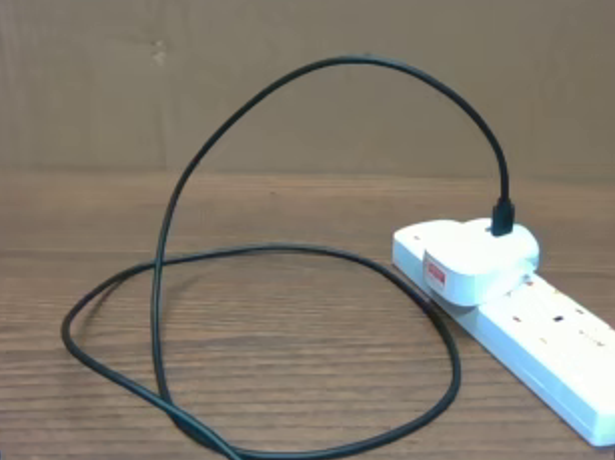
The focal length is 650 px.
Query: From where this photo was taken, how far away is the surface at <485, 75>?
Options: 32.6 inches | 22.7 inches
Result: 22.7 inches
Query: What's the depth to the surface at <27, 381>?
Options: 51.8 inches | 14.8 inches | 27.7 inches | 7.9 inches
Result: 14.8 inches
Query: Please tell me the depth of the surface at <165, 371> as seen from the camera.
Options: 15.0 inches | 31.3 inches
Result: 15.0 inches
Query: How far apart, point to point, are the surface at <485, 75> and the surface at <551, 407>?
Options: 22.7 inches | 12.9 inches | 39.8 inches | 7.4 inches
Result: 12.9 inches
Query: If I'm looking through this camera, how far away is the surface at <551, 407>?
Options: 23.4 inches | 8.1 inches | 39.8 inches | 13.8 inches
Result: 13.8 inches
